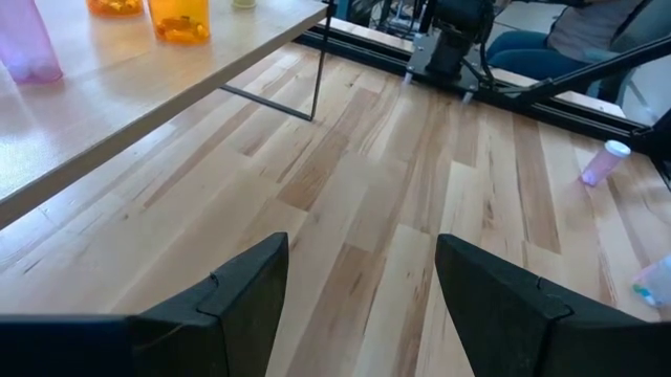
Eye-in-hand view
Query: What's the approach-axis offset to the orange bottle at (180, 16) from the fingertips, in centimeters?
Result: approximately 16.9 centimeters
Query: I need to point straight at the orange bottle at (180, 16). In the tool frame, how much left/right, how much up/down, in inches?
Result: 4.8 inches left, 3.6 inches up
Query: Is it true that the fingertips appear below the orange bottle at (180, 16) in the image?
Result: yes
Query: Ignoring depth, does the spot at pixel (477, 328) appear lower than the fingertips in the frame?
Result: yes
